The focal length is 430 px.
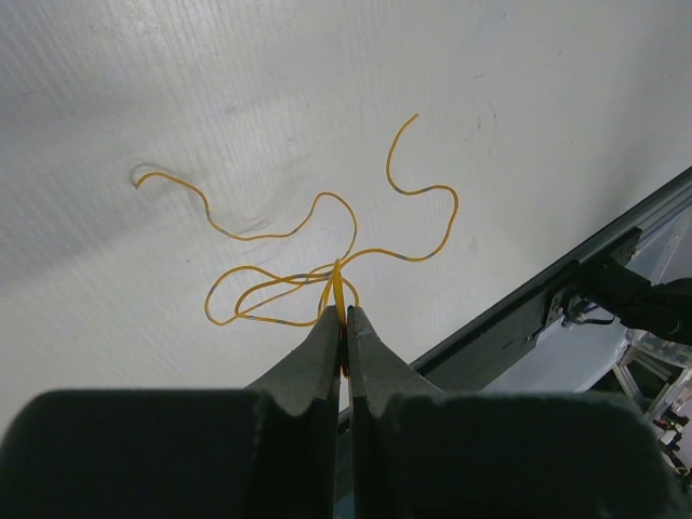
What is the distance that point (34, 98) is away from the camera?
0.505 ft

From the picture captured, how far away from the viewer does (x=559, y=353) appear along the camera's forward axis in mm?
719

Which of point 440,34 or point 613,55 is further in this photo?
point 613,55

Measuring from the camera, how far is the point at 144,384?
25.3 centimetres

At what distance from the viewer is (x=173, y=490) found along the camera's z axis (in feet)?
0.096

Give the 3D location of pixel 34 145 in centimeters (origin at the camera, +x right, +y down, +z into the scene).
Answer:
(-12.1, -4.6, 16.1)

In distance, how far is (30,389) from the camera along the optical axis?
21.3 cm

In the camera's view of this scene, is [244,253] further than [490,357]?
No

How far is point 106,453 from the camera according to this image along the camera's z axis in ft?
0.101

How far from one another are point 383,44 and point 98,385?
0.243 m

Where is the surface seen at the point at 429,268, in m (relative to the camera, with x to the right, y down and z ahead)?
(0.069, 0.002, 0.363)

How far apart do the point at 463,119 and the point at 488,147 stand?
0.043 m

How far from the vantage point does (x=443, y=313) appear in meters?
0.420

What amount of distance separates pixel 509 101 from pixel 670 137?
1.132ft

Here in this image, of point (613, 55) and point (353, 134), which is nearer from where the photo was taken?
point (353, 134)

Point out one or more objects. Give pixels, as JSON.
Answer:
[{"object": "orange wire", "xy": [260, 236]}]

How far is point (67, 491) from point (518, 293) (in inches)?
20.46

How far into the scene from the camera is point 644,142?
0.478 m
